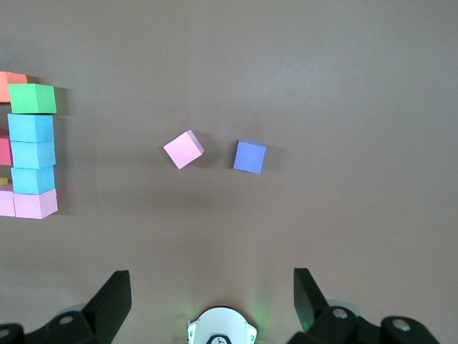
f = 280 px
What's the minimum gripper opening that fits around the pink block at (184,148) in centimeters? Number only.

6.8

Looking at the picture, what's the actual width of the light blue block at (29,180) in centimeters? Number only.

5.7

